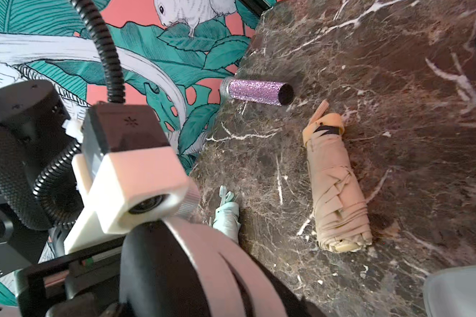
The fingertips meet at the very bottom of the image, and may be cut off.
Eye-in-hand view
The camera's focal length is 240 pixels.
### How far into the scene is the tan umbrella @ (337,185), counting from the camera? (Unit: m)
0.264 meters

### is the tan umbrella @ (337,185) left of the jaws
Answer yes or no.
No

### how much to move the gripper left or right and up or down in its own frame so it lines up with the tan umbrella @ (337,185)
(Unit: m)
0.137 meters to the right, then 0.039 meters down

